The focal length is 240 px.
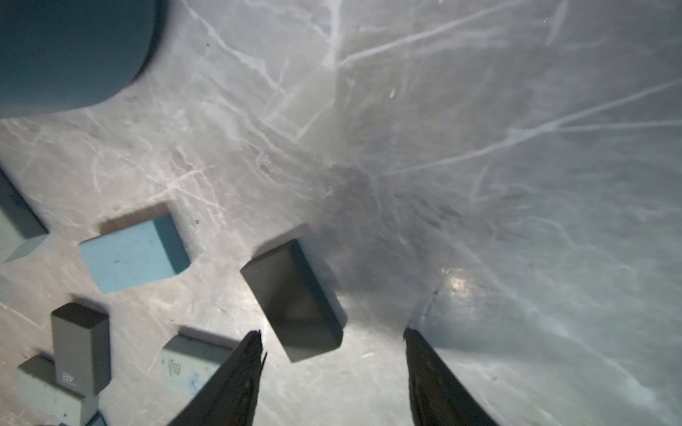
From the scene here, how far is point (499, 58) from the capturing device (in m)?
0.075

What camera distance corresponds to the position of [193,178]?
10.2 cm

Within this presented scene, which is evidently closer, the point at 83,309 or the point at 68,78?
the point at 68,78

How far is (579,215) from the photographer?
8.0cm

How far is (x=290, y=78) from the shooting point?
86 millimetres

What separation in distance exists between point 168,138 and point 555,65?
5.49 inches

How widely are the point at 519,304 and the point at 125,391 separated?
0.210m

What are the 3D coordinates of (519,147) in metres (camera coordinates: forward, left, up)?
(0.079, -0.062, 0.019)

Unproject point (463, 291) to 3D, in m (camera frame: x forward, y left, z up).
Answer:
(0.093, -0.051, -0.030)

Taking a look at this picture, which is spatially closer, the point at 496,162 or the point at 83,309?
the point at 496,162

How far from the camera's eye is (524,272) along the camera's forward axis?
0.288ft

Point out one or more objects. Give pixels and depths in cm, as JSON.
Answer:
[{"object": "dark grey eraser", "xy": [291, 298], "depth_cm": 9.6}]

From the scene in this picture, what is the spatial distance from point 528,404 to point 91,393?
8.51 inches

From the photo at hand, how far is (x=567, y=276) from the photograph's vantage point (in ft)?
0.281

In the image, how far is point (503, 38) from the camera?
0.240 ft

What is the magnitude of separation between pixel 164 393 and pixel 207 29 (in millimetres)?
173

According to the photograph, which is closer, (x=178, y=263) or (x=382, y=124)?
(x=382, y=124)

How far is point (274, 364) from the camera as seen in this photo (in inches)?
4.61
